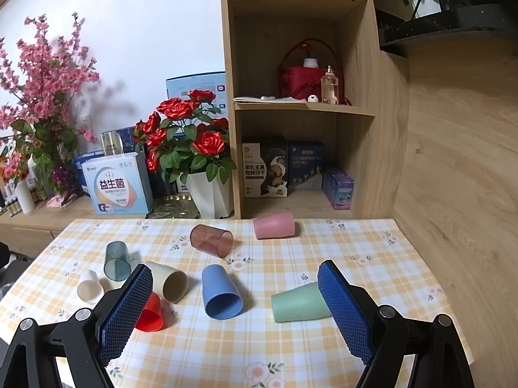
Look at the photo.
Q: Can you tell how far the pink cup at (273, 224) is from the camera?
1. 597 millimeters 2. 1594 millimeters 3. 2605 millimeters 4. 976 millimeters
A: 1. 597 millimeters
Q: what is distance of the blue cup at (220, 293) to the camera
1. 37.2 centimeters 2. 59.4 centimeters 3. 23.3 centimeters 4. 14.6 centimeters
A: 1. 37.2 centimeters
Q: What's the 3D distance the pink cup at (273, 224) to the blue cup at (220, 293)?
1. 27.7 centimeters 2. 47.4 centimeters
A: 1. 27.7 centimeters
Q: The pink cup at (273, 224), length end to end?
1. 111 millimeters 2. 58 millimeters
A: 1. 111 millimeters
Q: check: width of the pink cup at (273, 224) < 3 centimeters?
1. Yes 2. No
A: 2. No
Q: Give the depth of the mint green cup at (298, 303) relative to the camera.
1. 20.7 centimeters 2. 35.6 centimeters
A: 2. 35.6 centimeters
